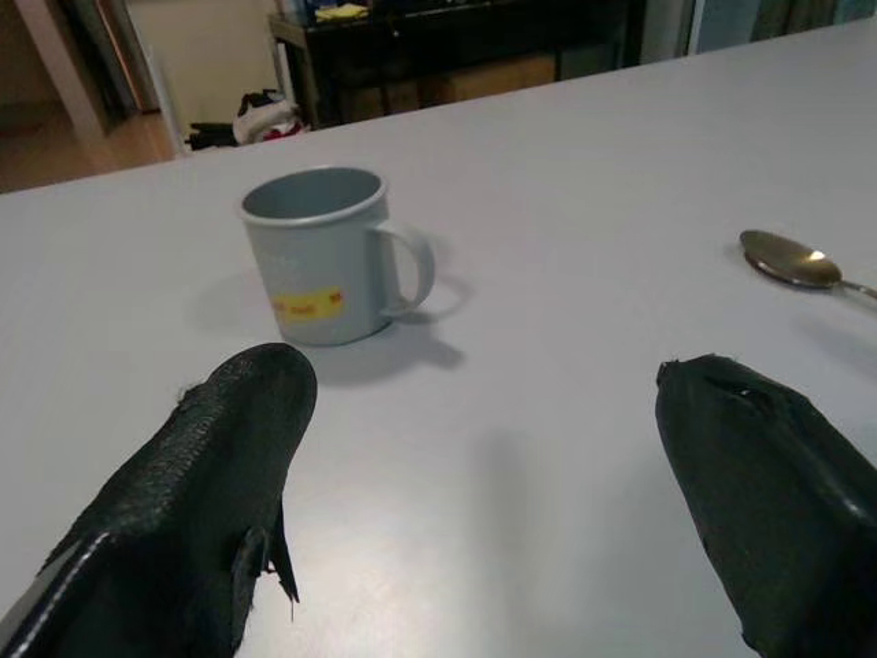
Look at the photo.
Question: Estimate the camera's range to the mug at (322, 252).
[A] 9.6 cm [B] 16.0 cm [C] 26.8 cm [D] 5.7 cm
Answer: [C]

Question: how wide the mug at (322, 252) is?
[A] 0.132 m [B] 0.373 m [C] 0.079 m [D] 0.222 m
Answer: [C]

